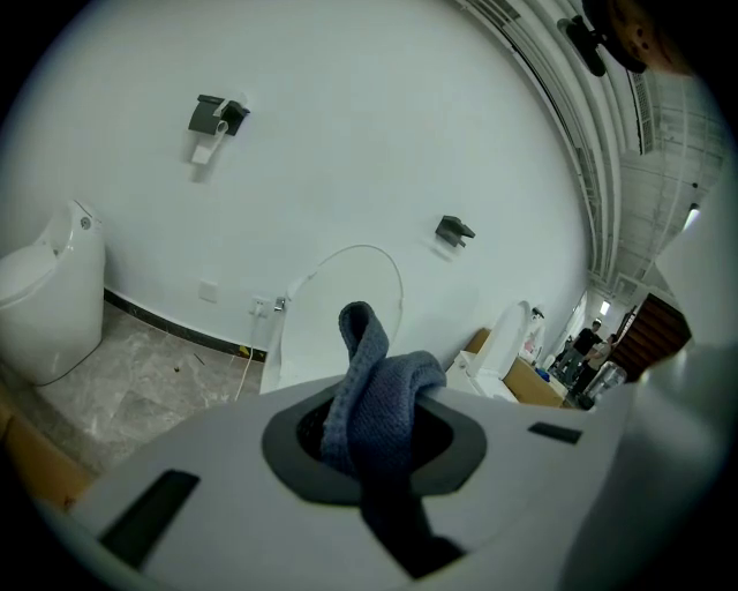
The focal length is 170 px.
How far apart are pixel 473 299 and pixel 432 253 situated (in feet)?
1.738

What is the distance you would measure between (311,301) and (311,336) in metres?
0.103

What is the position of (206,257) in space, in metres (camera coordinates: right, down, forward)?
(-0.677, -0.141, 0.568)

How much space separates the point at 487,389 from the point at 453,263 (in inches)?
29.27

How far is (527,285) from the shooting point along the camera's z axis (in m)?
1.287

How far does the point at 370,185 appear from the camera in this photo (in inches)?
25.36

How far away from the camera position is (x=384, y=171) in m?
0.632

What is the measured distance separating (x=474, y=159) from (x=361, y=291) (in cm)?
91.5

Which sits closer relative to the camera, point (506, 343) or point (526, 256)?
point (506, 343)

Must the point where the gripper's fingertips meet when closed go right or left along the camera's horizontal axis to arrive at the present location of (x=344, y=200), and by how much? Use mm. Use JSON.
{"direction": "left", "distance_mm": 105}

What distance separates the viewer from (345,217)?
2.213 ft

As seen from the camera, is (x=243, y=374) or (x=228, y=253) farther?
(x=243, y=374)

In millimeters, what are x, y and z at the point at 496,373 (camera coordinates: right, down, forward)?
(860, 551, 953)

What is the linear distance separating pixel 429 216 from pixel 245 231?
0.810 m

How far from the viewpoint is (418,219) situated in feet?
2.498

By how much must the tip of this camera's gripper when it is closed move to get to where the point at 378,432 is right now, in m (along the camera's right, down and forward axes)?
(-0.004, 0.002, -0.052)

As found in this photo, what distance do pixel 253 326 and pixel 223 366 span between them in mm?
265

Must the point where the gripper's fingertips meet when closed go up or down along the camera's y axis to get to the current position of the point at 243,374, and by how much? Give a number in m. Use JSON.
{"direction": "down", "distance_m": 0.354}

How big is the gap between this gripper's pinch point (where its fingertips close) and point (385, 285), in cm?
41.5

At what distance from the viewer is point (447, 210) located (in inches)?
30.75

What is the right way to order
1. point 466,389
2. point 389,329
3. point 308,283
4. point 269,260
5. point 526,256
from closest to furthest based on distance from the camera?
1. point 308,283
2. point 389,329
3. point 269,260
4. point 466,389
5. point 526,256

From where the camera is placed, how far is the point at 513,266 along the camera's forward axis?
110.6 cm

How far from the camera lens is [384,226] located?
2.408 ft

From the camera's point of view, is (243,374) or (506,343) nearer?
(243,374)

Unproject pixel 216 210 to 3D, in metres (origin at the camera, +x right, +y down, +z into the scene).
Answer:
(-0.593, -0.316, 0.512)

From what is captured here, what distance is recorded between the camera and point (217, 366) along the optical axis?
65.2 cm

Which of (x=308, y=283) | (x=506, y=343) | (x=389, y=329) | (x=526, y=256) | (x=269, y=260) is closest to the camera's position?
(x=308, y=283)
